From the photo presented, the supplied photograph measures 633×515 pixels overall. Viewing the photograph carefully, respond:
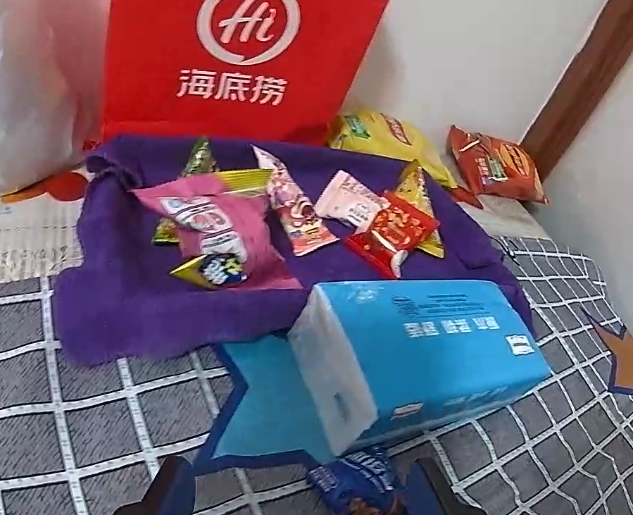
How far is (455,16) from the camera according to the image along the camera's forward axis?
49.8 centimetres

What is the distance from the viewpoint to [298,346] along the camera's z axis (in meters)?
0.264

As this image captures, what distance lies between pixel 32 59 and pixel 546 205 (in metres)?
0.791

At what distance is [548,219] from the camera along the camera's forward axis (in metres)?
0.725

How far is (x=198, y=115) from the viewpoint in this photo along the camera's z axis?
0.374m

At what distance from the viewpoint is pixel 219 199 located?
0.256 m

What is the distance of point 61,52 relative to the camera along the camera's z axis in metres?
0.320

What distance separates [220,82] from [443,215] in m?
0.254

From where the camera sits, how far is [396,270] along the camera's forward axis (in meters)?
0.352

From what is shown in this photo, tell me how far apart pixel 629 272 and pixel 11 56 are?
815 millimetres

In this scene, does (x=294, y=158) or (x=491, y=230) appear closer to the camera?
(x=294, y=158)

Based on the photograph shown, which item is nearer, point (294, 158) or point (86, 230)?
point (86, 230)

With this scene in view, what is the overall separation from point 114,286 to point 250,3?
25.5cm

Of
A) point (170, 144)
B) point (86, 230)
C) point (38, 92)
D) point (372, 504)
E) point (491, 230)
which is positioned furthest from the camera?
point (491, 230)

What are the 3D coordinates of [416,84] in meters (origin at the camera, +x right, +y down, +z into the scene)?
(0.138, -0.248, 0.567)

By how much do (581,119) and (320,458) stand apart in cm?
72.7

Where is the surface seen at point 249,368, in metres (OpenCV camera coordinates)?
(-0.040, 0.066, 0.250)

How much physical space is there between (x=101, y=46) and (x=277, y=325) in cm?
32.8

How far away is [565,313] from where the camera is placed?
434mm

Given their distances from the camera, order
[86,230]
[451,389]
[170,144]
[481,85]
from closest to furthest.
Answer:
[451,389] < [86,230] < [170,144] < [481,85]

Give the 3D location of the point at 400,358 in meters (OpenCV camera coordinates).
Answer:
(0.044, 0.051, 0.218)

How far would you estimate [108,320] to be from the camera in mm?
212

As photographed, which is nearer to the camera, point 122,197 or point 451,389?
point 451,389
